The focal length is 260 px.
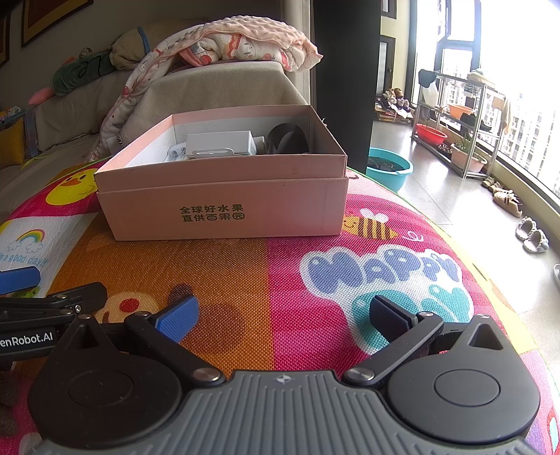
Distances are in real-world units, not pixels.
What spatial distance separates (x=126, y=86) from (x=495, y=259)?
1.570 meters

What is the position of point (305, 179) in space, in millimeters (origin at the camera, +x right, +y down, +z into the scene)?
(15, -39, 177)

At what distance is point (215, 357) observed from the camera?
12.8 centimetres

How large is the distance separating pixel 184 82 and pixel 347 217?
1.224 feet

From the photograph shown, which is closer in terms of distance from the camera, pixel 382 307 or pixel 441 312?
pixel 382 307

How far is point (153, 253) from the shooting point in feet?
0.634

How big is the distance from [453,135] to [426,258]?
8.230 ft

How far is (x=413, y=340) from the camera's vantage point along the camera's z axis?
0.069 metres

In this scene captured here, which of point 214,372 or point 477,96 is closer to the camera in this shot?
point 214,372

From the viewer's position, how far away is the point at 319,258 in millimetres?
190

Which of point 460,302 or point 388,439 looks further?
point 460,302

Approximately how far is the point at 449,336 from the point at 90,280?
235 mm

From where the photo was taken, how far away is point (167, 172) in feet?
0.553

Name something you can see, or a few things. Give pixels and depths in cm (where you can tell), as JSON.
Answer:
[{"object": "teal basin", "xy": [389, 168]}, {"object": "colourful play mat", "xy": [280, 273], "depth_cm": 17.8}, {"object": "pink cardboard box", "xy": [224, 207], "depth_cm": 18.7}, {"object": "white carton", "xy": [221, 144], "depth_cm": 24.4}, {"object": "metal rack", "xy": [455, 133], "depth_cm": 194.4}]

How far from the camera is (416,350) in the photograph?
65 mm

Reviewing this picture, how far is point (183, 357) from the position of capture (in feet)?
0.204

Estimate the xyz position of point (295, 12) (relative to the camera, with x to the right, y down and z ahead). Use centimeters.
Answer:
(3.6, -64.0, 54.6)

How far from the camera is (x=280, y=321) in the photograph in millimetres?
148
